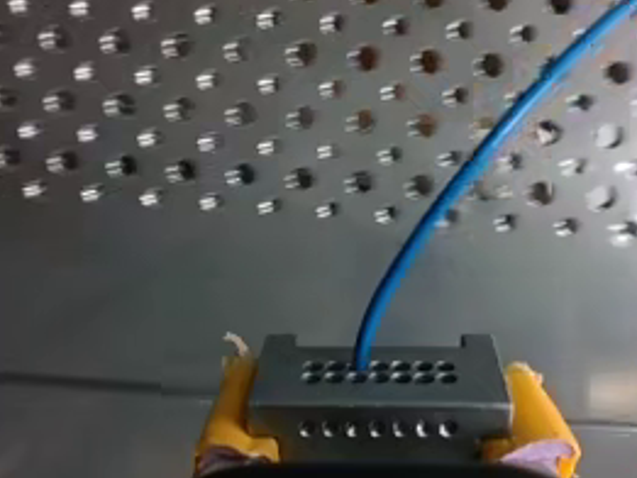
Range to point column 301, row 23 in mm? Number only.
240

Any idea how far point column 133, row 47 is from point column 86, row 296 in mm? Number only.
87

Point column 86, row 296 — depth in mm? Number only.
265

Range to point column 635, row 337 in mm? Number only.
245

What's the camera's distance to point column 623, row 42 in mm? Number only.
230

Work out how far point column 623, row 42 is from point column 301, row 23. Report lengths in mm. Number only.
102

How far from point column 106, row 379 is point column 635, row 337 in mm? Number only.
188

